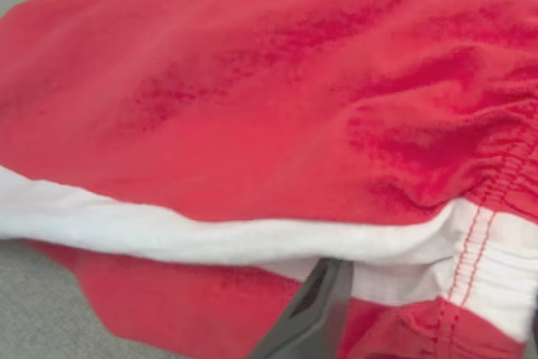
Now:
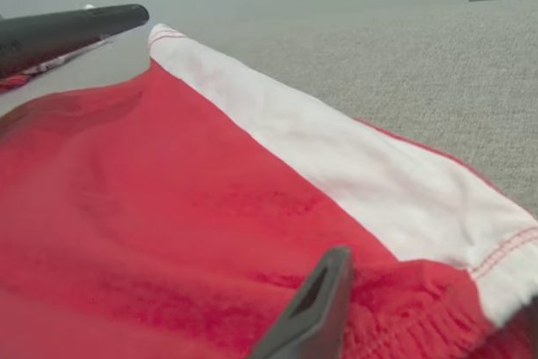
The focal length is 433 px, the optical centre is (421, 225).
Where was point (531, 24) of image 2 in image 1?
out of view
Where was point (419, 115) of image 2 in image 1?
out of view
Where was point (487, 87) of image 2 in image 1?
out of view
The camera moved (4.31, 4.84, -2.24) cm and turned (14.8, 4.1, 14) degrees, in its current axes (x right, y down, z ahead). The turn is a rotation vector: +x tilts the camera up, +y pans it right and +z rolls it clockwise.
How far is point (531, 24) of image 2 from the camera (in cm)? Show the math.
Same point in image 1: out of view, so can't triangulate
Depth by eye ≈ 25.2 cm
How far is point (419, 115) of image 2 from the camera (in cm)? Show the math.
Same point in image 1: out of view, so can't triangulate
Depth by eye ≈ 19.6 cm
